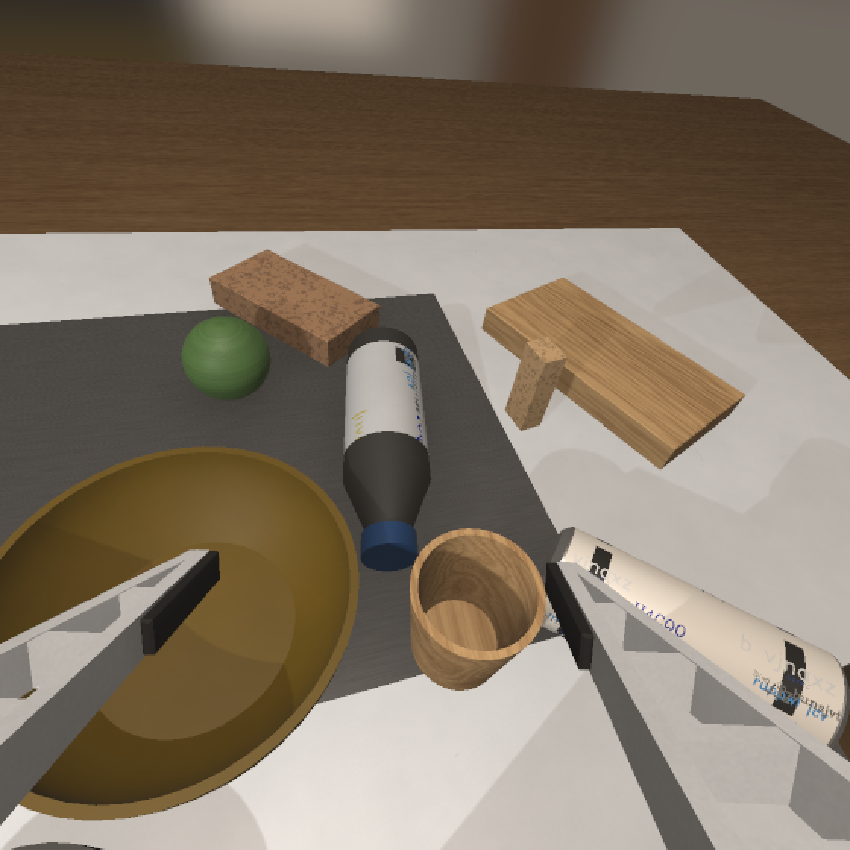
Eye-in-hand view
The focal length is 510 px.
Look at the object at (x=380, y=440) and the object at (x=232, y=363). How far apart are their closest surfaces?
2.1 inches.

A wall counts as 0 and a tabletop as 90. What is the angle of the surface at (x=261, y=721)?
40 degrees.

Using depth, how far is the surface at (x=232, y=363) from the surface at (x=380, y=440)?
4.5 inches.

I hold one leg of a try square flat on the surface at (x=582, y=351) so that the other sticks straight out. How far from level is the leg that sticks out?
90 degrees.

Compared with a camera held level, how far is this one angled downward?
47 degrees.

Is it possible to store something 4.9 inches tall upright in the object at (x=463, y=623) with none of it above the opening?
No.

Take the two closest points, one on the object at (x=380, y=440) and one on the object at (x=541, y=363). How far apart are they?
2.6 inches.

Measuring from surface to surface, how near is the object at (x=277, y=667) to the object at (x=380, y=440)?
0.4 inches.

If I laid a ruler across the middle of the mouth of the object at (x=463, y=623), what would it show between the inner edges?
2.1 inches.

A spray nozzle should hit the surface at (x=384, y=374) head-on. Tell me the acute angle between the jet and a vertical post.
2 degrees.

